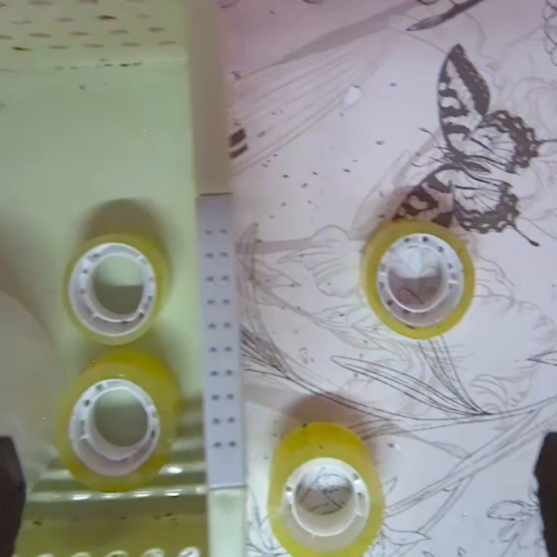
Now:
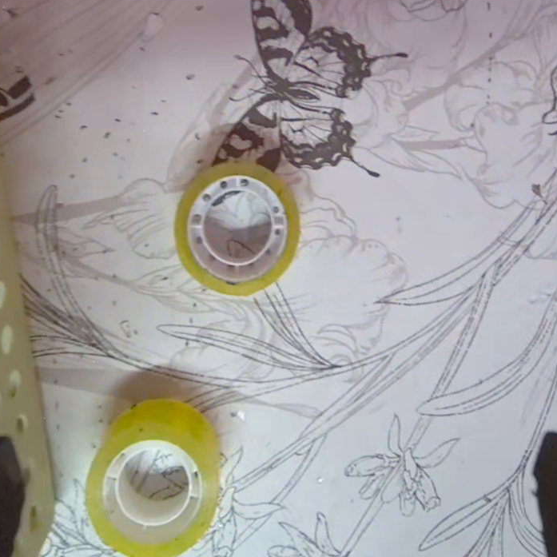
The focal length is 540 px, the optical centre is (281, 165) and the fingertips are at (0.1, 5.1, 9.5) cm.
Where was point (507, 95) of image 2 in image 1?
out of view
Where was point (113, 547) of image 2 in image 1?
[283, 551]
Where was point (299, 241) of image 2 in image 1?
[473, 296]
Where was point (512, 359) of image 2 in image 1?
out of view
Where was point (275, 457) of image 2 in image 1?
[424, 490]
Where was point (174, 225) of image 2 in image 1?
[362, 270]
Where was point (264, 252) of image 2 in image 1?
[438, 303]
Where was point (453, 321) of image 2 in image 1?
out of view
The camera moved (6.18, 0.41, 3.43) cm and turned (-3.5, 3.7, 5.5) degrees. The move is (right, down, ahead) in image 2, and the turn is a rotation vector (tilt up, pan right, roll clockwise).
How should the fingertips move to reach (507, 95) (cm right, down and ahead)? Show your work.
In image 1: out of view, so can't triangulate
Depth by eye ≈ 21.6 cm
Right of the camera ≈ 9.1 cm
Down from the camera ≈ -2.6 cm
From the fingertips = (right, down, depth) - fingertips = (9.1, -2.6, 21.6) - (0.1, 5.1, 9.5) = (9.0, -7.7, 12.1) cm
Would closing now pinch that exact spot? no
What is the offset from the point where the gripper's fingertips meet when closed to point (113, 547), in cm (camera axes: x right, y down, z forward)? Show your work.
In image 1: (283, 551)
Lens distortion: small
Corrected for the turn = (283, 551) rotated by (3.5, -3.7, -5.5) degrees = (283, 503)
Parallax in x = 283 - 113 = 170 px
Pixels from centre = 283 - 281 = 2 px
Depth = (focal length · move right - pixels from centre · move ahead) / parallax = (540 · 6.18 - 2 · 3.43) / 170 = (3337.2 - 6.86) / 170 = 3330.34 / 170 = 19.6 cm
Right of the camera ≈ -6.1 cm
Down from the camera ≈ 13.0 cm
From the fingertips = (right, down, depth) - fingertips = (-6.1, 13.0, 19.6) - (0.1, 5.1, 9.5) = (-6.2, 7.9, 10.1) cm
Would closing now pinch that exact spot? no
